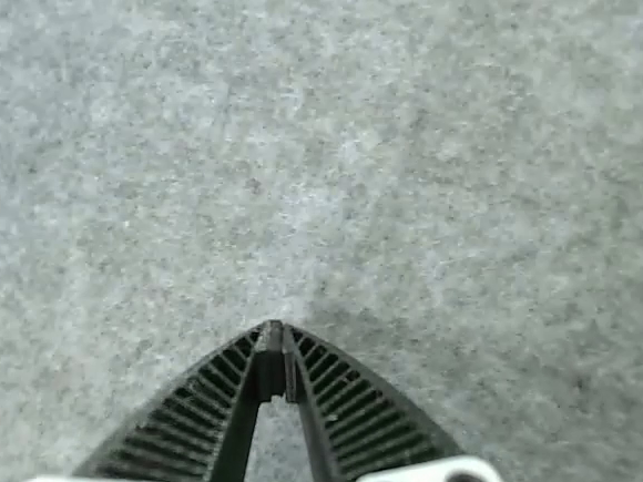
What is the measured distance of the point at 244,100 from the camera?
144 millimetres

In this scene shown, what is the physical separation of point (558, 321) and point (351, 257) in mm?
53

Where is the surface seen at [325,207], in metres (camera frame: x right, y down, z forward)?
(0.001, -0.009, 0.138)

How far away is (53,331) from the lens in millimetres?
147

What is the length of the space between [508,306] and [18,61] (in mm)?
162

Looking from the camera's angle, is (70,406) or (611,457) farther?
(70,406)

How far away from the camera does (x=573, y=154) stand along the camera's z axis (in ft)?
0.427

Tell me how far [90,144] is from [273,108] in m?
0.057

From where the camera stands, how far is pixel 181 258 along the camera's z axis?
14.2 centimetres

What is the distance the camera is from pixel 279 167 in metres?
0.141

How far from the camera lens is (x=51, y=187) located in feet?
0.496

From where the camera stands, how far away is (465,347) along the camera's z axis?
13.0 cm

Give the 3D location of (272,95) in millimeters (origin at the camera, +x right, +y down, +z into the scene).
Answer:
(-14, -41, 143)

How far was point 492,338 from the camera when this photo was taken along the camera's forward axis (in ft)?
0.423

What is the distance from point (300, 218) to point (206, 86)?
48 millimetres

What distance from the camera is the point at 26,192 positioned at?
0.152 meters

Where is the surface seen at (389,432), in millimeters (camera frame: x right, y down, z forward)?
(11, 32, 85)

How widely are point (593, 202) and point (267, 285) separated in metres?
0.086

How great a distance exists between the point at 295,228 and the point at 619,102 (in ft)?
0.290
